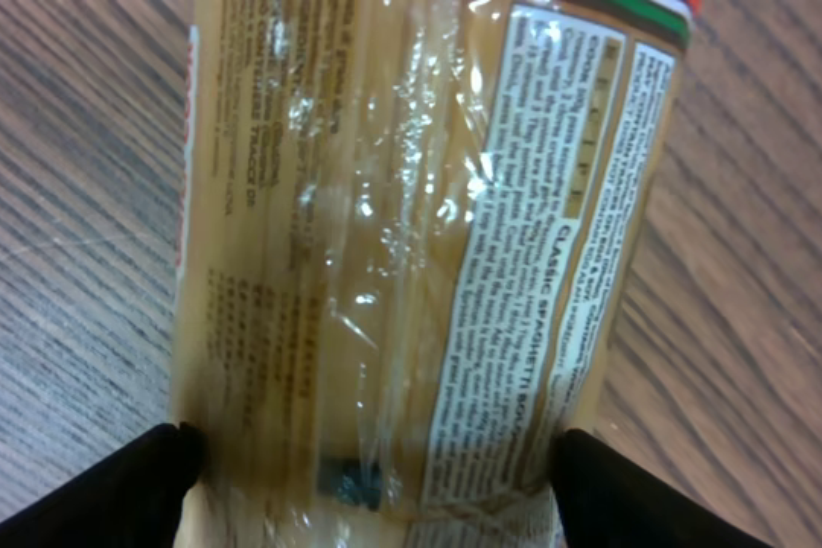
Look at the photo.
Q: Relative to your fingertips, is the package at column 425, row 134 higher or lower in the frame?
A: higher
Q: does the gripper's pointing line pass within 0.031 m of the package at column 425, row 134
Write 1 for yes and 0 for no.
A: 0
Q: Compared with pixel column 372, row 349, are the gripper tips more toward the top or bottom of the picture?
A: bottom
